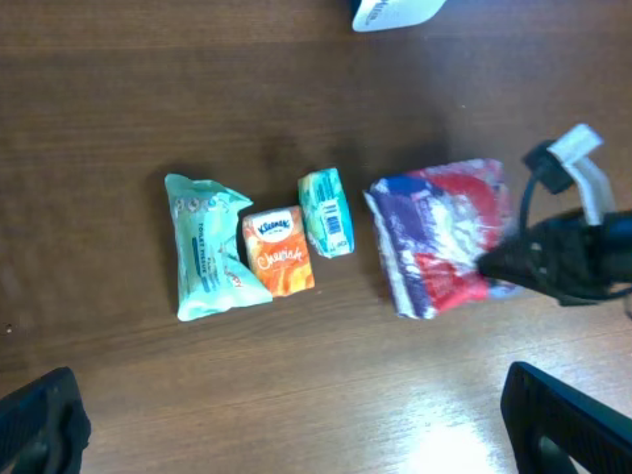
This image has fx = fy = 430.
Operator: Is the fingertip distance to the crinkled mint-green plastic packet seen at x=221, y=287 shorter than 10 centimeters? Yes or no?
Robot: no
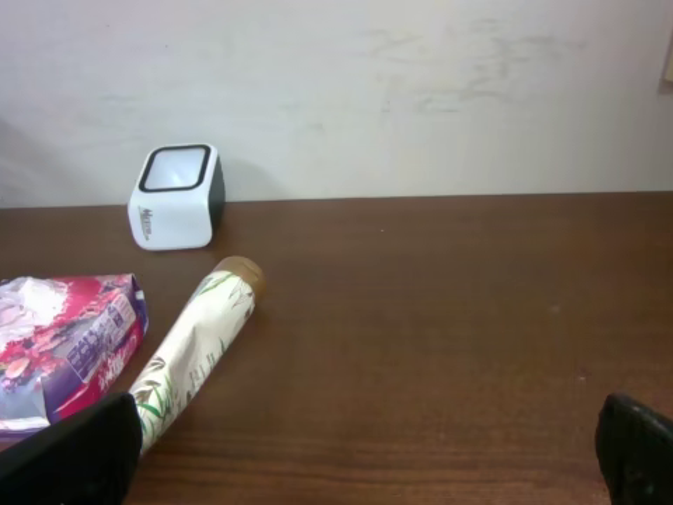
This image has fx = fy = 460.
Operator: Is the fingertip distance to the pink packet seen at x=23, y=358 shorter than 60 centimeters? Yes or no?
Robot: yes
